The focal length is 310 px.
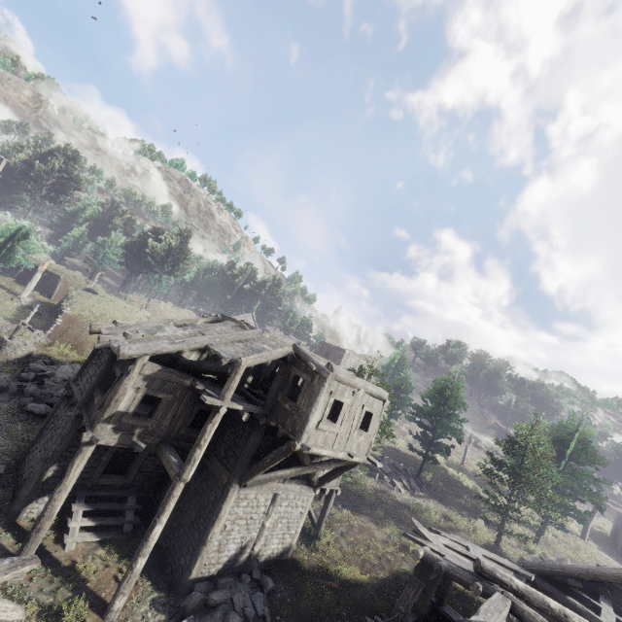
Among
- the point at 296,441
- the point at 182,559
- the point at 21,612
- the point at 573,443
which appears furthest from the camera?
the point at 573,443

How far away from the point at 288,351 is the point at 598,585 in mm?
14325

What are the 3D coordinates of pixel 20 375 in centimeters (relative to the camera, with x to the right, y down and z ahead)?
(-1727, 385, 1852)

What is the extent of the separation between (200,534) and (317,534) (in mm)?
7308

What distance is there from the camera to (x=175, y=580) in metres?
11.9

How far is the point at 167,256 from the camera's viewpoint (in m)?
48.2

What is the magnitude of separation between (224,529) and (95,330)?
34.0ft

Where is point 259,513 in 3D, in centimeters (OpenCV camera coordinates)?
(-219, 870, 1336)

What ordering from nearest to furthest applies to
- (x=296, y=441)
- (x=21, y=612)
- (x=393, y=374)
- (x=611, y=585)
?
(x=21, y=612)
(x=296, y=441)
(x=611, y=585)
(x=393, y=374)

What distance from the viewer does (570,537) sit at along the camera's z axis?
31875 millimetres

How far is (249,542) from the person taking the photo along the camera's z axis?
1320 centimetres

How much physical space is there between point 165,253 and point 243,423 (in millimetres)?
41779

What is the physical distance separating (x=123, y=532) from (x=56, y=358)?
52.1ft

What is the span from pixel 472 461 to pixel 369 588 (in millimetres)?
39486

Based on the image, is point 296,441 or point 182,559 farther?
point 182,559

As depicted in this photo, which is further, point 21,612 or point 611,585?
point 611,585

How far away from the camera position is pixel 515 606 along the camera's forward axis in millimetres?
8984

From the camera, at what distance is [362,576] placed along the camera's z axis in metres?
14.7

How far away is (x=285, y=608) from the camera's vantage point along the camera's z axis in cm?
1210

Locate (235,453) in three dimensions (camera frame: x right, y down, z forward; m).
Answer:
(-3.12, 5.91, 12.90)

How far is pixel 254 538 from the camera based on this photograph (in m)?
13.2

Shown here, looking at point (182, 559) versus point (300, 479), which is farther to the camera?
point (300, 479)

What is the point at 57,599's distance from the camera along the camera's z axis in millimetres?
9953
